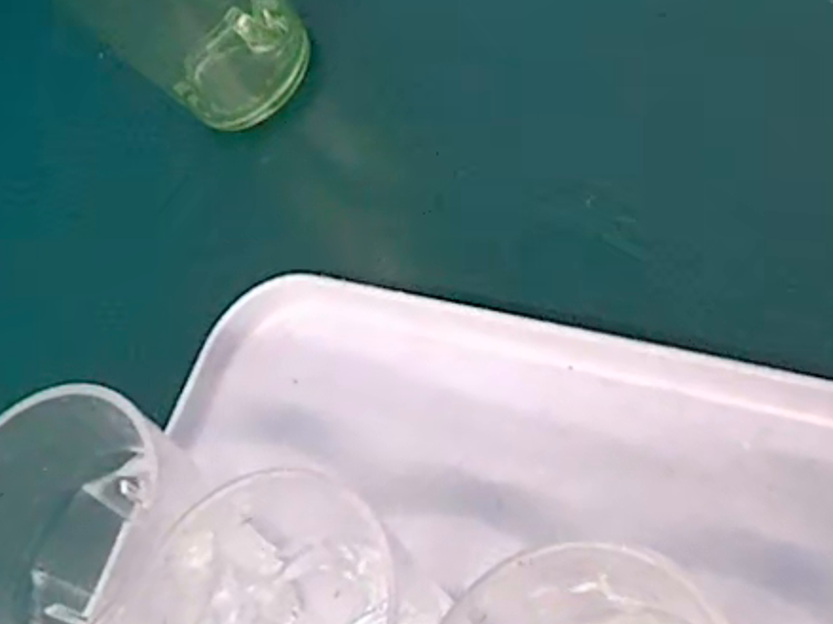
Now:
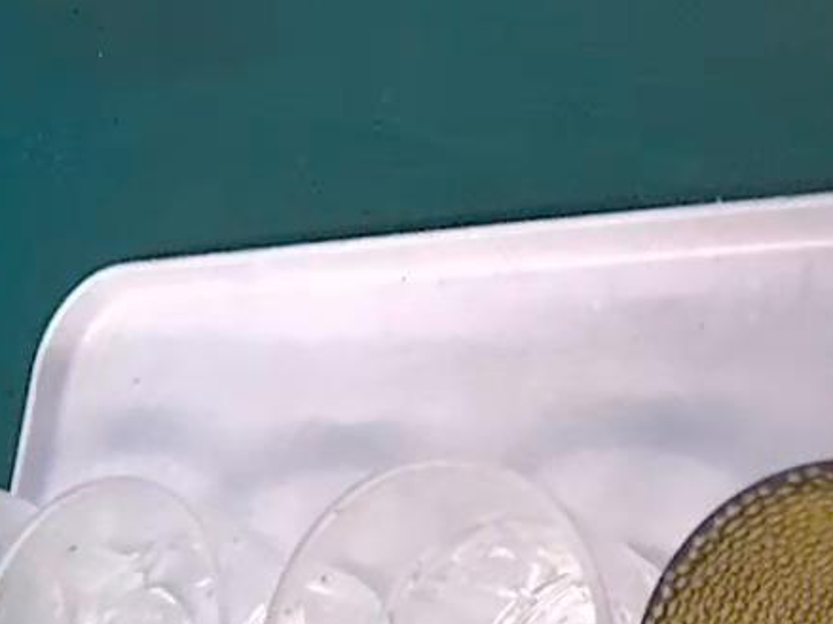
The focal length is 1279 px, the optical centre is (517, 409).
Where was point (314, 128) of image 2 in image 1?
[516, 208]
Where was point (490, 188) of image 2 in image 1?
[669, 312]
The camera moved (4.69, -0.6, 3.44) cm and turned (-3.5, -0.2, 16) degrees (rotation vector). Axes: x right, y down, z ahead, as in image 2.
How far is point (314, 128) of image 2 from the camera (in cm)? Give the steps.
In image 1: (516, 208)
Lens distortion: small, but non-square pixels can throw off triangulation
Depth by eye ≈ 43.2 cm
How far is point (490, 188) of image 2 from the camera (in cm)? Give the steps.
In image 1: (669, 312)
Lens distortion: small, but non-square pixels can throw off triangulation
Depth by eye ≈ 39.2 cm
